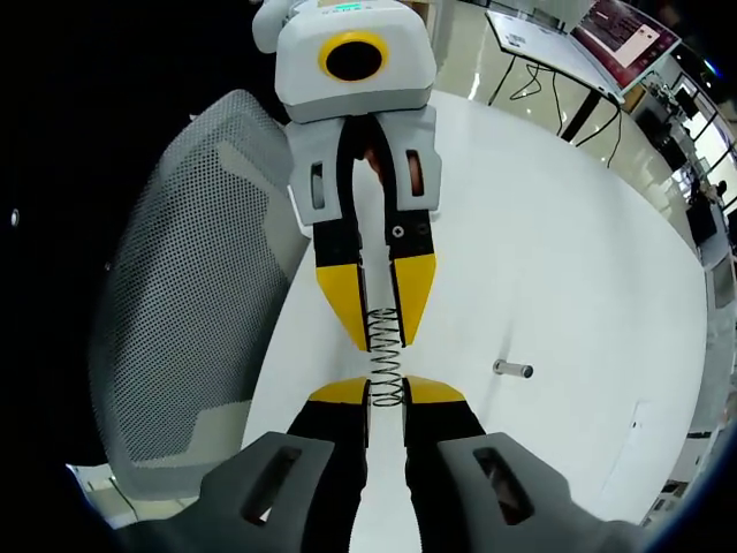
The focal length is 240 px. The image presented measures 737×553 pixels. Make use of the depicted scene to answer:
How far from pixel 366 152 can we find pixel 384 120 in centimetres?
4.1

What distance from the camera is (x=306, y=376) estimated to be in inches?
8.77

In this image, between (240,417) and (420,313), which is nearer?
(420,313)

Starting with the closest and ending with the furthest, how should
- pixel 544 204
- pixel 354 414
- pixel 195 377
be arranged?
pixel 354 414, pixel 195 377, pixel 544 204

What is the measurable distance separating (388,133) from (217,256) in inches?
7.41

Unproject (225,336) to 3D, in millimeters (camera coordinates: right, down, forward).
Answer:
(-166, 69, 222)

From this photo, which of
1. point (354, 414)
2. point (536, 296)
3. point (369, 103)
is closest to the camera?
point (354, 414)

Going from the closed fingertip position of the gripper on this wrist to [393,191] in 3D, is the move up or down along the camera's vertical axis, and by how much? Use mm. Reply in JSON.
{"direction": "up", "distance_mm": 104}

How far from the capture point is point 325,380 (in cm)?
22.1

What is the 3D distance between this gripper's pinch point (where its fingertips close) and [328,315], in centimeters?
12.9

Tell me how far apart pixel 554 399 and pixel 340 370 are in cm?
24.9

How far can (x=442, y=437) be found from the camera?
0.201 ft

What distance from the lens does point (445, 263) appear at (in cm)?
25.3

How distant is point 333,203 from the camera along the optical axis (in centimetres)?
11.8

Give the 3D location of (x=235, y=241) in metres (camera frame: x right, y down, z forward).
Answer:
(-0.142, -0.032, 0.212)

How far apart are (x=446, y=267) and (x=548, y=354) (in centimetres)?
16.1

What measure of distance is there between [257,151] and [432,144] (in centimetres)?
17.3

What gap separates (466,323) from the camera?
0.23 m

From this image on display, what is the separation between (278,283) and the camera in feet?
0.91

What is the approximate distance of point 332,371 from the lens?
0.22 meters

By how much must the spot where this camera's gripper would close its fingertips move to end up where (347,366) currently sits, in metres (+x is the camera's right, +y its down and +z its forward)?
(-0.034, 0.029, 0.100)

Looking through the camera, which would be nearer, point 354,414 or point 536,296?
point 354,414

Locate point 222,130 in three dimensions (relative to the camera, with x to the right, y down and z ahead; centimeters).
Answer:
(-13.5, -12.4, 15.3)

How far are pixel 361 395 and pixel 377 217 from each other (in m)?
0.21

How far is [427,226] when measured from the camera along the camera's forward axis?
0.12 meters

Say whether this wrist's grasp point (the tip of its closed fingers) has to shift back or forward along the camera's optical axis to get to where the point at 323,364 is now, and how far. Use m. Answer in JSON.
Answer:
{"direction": "forward", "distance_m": 0.101}

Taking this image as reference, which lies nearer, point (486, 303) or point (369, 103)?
point (369, 103)
